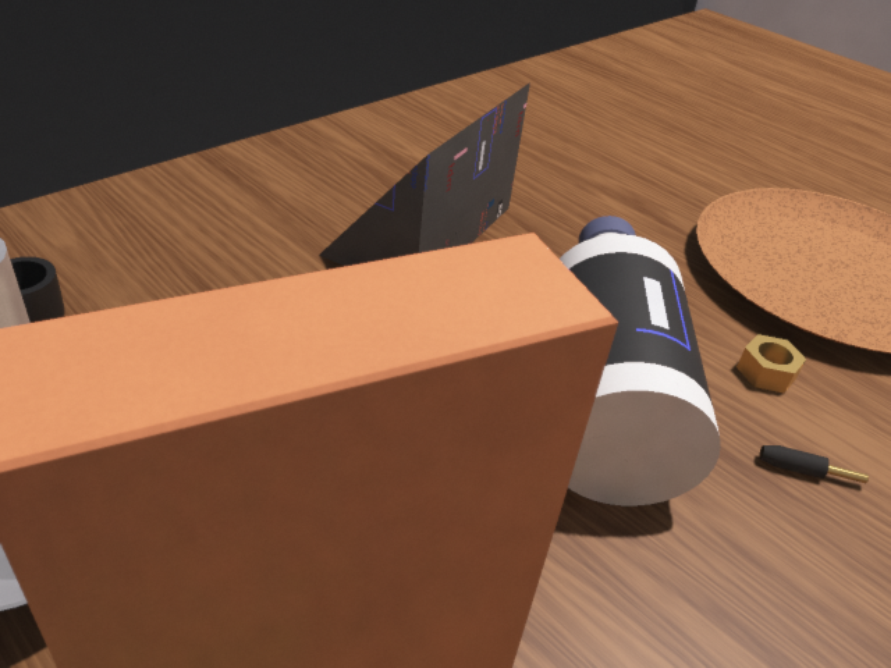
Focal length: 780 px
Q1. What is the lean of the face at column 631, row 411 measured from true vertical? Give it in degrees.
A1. 0

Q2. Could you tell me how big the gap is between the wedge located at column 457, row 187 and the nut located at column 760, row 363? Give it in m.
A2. 0.16

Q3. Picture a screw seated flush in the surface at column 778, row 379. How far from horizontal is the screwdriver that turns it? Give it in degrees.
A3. 0

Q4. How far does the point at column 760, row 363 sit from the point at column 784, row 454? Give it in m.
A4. 0.05

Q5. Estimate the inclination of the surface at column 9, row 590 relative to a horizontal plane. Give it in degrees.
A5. 39

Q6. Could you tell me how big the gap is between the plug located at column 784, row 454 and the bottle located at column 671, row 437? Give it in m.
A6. 0.04

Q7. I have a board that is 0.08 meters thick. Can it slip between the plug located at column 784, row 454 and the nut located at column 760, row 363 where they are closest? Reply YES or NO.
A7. NO

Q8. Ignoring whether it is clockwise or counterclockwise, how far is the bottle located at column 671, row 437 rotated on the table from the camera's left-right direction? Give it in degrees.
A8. 85

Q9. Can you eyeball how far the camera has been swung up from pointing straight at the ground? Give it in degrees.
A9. 50

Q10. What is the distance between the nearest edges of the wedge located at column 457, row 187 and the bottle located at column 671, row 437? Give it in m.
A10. 0.06

